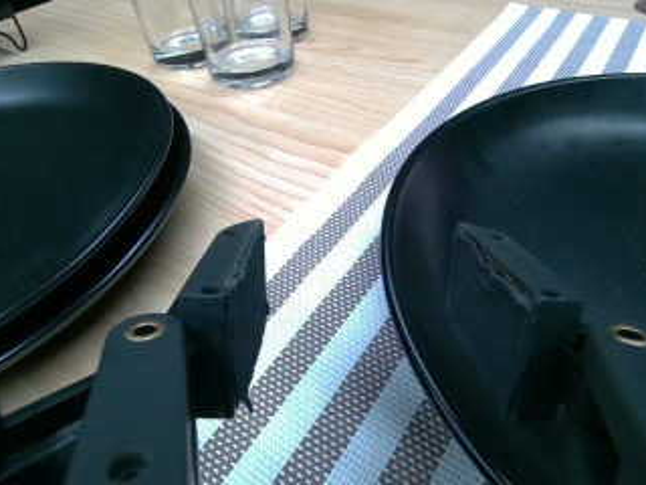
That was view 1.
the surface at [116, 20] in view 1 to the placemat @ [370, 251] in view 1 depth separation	23.1 cm
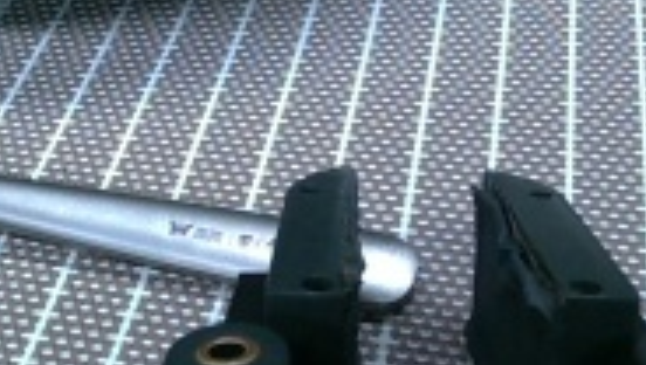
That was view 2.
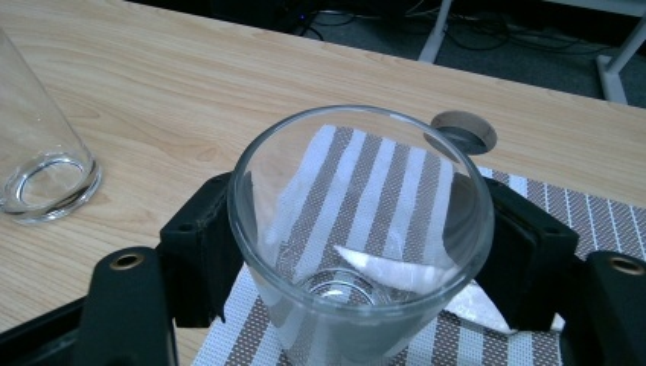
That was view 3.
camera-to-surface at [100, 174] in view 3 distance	22.3 cm
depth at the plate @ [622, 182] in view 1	17.4 cm
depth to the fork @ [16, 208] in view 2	12.4 cm
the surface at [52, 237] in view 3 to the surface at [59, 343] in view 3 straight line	17.6 cm
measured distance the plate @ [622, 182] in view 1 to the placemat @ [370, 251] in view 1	10.5 cm
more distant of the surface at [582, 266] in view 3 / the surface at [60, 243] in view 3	the surface at [60, 243] in view 3
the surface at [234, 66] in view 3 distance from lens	30.6 cm
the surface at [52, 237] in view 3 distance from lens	19.5 cm
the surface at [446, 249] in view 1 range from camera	15.3 cm
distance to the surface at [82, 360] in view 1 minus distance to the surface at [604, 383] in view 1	8.6 cm
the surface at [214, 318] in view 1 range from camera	7.0 cm
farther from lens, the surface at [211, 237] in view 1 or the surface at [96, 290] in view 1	the surface at [211, 237] in view 1
